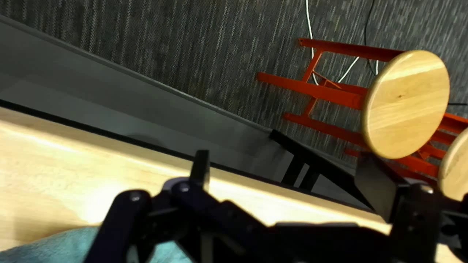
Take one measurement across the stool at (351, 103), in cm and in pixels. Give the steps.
True size ≈ 34.5 cm
Edges: (348, 141), (357, 45)
Size in the image = √((357 - 348)² + (141 - 45)²) = 96 px
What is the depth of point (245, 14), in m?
1.202
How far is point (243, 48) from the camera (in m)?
1.247
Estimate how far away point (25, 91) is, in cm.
102.9
